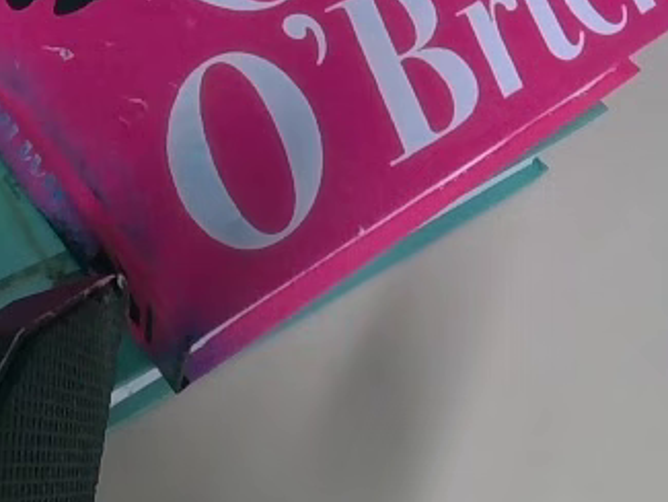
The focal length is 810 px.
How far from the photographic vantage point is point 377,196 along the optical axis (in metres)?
0.14

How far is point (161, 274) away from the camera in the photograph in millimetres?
123

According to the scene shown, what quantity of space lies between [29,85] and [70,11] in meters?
0.02

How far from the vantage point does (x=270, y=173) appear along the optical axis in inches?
5.42

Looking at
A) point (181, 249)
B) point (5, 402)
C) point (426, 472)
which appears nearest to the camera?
point (5, 402)

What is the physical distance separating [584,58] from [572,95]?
12mm

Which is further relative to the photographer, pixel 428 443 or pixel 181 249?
pixel 428 443

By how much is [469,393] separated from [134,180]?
0.316ft

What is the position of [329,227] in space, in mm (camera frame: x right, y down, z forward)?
(-1, -4, 137)

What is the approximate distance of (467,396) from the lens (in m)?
0.19

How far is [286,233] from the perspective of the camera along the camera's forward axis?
0.438 ft

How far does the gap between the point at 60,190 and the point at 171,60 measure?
3.0 centimetres

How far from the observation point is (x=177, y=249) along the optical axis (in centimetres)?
12.6

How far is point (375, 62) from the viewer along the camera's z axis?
0.518 feet

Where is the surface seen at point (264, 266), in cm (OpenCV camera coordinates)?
(-1.1, 0.2, 13.0)

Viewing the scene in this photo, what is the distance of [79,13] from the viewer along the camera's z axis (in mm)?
141

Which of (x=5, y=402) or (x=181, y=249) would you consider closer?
(x=5, y=402)

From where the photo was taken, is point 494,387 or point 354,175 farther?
point 494,387

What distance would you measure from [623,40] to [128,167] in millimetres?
122

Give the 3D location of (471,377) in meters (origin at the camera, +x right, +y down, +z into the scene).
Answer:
(0.032, 0.029, 0.190)

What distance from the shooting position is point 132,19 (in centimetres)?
14.3

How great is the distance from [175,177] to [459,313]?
91mm

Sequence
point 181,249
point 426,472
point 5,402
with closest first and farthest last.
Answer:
1. point 5,402
2. point 181,249
3. point 426,472
